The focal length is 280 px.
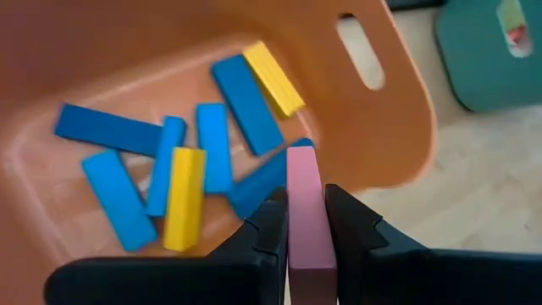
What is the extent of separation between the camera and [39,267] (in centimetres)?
17.7

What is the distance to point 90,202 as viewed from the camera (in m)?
0.20

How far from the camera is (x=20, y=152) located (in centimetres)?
19.2

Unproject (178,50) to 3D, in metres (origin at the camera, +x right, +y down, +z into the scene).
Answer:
(-0.080, -0.088, 0.230)

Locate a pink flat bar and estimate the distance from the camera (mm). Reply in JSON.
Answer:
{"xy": [304, 207], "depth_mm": 94}

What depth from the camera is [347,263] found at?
71mm

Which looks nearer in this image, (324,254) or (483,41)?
(324,254)

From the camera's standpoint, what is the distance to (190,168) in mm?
202

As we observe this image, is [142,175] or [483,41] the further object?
[483,41]

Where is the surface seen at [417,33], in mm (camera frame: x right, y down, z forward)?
(188, -158, 353)

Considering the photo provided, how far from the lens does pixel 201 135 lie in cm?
22.4

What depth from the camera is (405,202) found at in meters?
0.31

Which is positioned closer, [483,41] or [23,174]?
[23,174]

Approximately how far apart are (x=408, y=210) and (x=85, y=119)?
325 mm

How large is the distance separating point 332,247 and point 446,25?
381 mm

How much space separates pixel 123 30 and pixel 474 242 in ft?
1.42

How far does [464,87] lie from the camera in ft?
1.13

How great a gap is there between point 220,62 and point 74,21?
108mm
